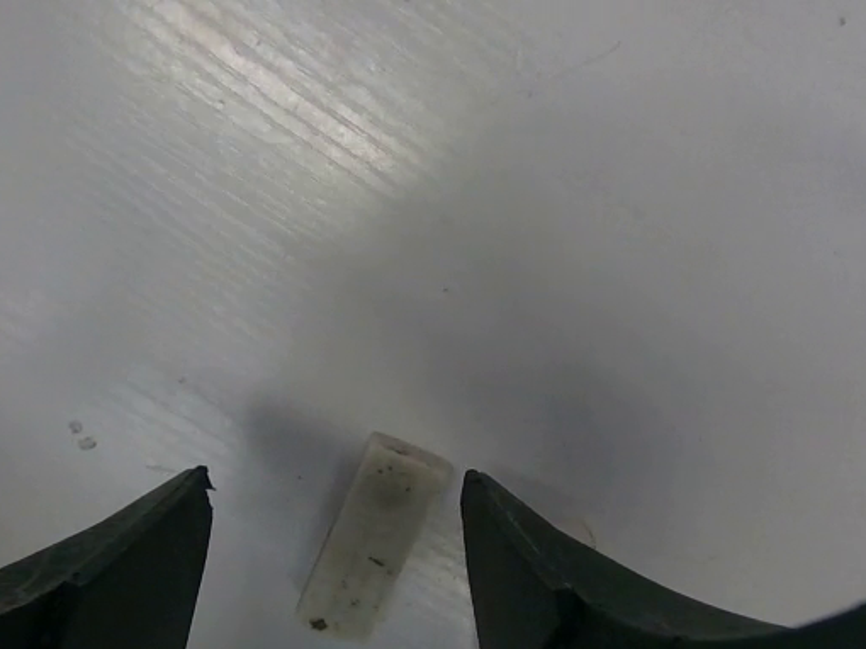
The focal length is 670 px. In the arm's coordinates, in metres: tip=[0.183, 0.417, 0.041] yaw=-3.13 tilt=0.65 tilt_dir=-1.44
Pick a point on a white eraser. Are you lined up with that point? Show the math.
White eraser: at (399, 483)
Where the gripper would land if lowered vertically: (345, 458)
Offset right in the image ≈ 0.014 m
Offset up in the image ≈ -0.004 m
Image right, in the arm's axes = (cos(yaw), sin(yaw)) = (cos(-3.13), sin(-3.13)) = (-1.000, -0.012)
Image up, in the arm's axes = (-sin(yaw), cos(yaw)) = (0.012, -1.000)
Move = offset right × image right + offset up × image up = 0.014 × (-1.000, -0.012) + (-0.004) × (0.012, -1.000) = (-0.014, 0.004) m
New position = tip + move = (0.183, 0.417) + (-0.014, 0.004) = (0.169, 0.421) m
Length of the move = √((-0.014)² + 0.004²) = 0.015 m
Lined up (within 0.02 m)? 0.015 < 0.02, so yes
